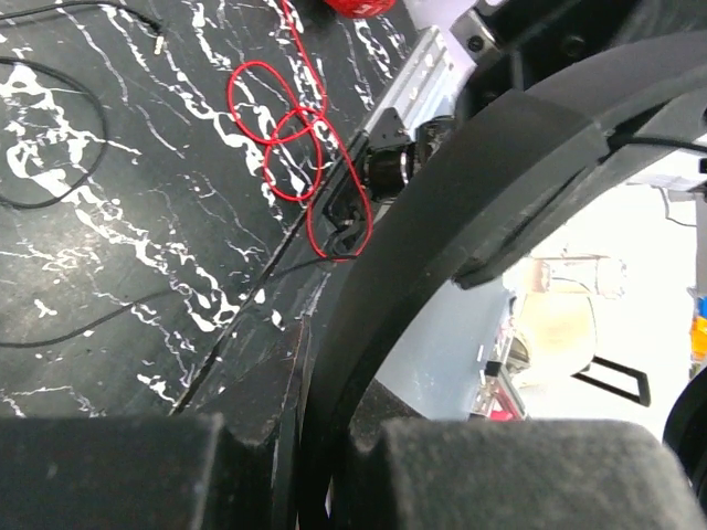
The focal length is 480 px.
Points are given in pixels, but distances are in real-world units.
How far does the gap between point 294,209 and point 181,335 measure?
177mm

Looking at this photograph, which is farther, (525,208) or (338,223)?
(338,223)

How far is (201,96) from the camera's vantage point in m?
0.41

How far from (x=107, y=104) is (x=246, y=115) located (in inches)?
5.30

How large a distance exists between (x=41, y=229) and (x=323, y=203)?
0.944ft

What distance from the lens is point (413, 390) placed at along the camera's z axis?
67.7 cm

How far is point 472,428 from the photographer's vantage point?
0.113 feet

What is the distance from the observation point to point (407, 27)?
2.217 ft

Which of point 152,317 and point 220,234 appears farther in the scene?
point 220,234

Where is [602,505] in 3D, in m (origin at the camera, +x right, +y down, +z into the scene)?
(0.016, 0.016, 0.032)

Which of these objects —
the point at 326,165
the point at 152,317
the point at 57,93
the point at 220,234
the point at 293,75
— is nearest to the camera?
the point at 57,93

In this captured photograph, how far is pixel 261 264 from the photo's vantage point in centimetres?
45.8

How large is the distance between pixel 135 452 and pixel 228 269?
407mm

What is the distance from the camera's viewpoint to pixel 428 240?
6.8 cm

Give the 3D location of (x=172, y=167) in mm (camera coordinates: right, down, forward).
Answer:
(-149, -80, 383)

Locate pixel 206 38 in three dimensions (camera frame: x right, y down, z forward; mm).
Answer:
(-129, -199, 409)

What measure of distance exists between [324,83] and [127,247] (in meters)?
0.30

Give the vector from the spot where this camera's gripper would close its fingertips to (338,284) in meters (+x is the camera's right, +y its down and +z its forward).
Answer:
(-0.005, 0.003, 0.400)

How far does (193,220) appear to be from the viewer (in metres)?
0.40

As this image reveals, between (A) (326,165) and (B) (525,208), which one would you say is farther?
(A) (326,165)

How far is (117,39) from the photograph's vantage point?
1.136ft

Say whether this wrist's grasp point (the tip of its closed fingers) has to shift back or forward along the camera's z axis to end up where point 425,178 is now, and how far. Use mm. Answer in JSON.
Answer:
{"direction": "back", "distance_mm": 72}

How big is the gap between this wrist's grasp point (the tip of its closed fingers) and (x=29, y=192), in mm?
259

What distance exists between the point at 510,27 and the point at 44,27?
1.001 feet

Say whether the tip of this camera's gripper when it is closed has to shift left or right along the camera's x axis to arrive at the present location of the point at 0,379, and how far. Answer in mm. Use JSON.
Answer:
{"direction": "left", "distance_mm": 211}

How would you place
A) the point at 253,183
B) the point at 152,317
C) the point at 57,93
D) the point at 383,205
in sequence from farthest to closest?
1. the point at 383,205
2. the point at 253,183
3. the point at 152,317
4. the point at 57,93

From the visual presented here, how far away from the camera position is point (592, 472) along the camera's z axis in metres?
0.03
